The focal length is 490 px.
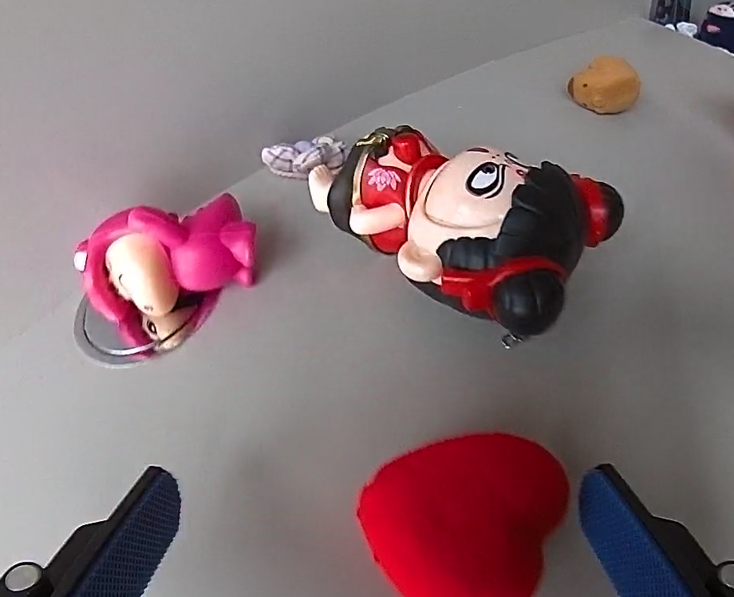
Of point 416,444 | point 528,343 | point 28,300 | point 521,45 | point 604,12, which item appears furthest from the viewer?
point 604,12

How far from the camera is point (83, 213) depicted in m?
0.187

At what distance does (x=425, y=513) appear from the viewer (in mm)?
102

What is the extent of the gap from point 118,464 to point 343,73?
8.53 inches

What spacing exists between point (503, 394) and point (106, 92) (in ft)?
0.621

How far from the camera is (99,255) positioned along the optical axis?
157 mm

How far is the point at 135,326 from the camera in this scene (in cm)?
17.4

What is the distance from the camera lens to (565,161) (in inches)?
9.16

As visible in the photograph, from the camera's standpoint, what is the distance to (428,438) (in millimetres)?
139

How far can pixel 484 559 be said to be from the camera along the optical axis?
0.307ft

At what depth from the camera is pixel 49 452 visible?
0.145 m

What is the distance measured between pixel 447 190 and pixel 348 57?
148mm

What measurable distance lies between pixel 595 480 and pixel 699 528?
0.055m

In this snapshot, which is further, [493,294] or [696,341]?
[696,341]

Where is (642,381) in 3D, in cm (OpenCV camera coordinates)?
(9.2, 2.6, 14.5)

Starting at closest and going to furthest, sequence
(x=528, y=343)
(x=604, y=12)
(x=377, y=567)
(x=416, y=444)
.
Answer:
(x=377, y=567), (x=416, y=444), (x=528, y=343), (x=604, y=12)

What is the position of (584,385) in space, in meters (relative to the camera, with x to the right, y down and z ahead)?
(0.070, 0.027, 0.146)

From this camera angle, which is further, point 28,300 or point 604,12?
point 604,12

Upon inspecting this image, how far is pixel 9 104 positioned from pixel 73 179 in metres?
0.046

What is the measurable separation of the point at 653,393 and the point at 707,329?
44 millimetres

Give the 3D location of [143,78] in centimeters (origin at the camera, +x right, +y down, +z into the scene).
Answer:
(-9.3, -9.4, 17.7)

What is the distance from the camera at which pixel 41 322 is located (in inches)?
7.48
